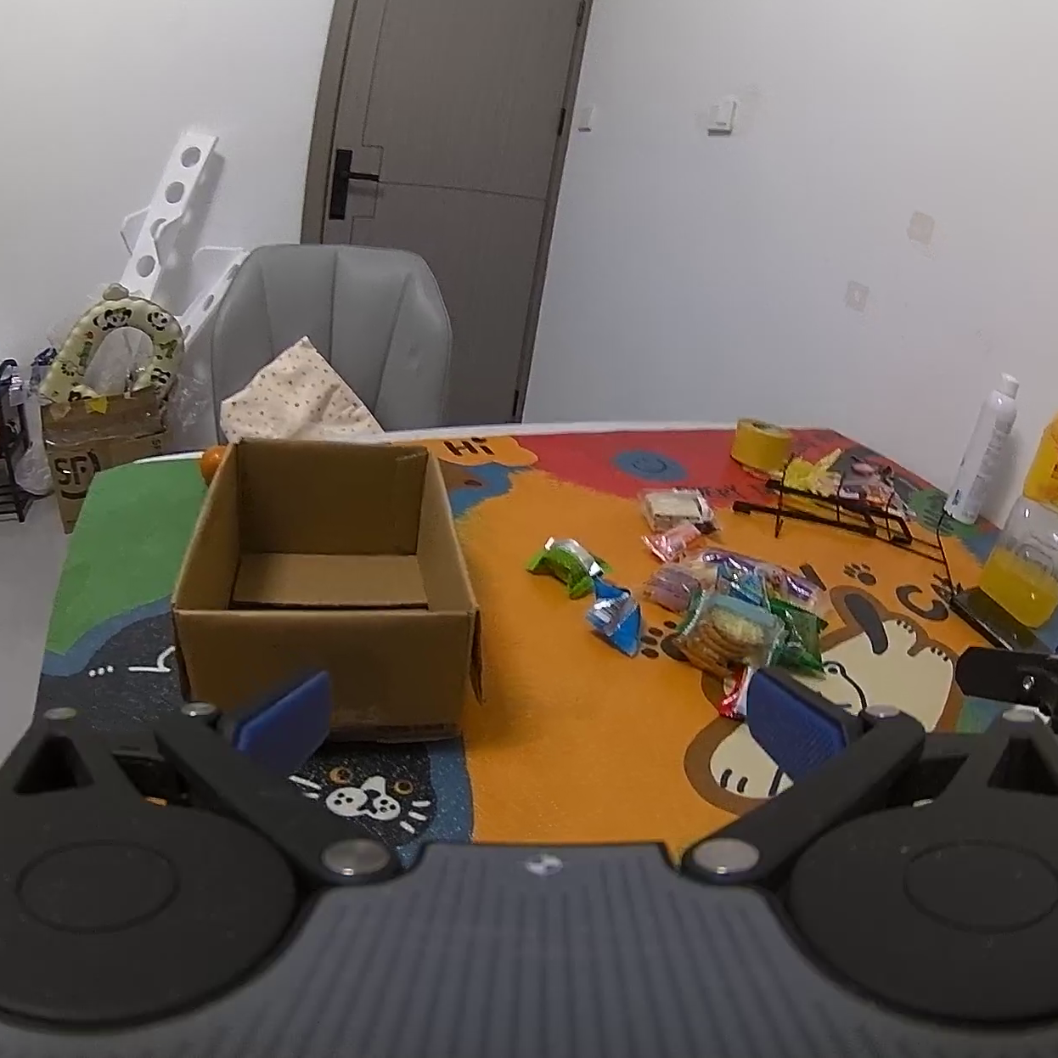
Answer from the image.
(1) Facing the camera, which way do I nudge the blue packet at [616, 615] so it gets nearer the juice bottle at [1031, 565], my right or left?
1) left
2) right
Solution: 1
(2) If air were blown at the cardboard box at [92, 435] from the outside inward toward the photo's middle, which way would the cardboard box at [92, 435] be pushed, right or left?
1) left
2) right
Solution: 2
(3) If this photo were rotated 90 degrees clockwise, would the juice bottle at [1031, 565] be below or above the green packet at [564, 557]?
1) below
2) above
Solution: 1
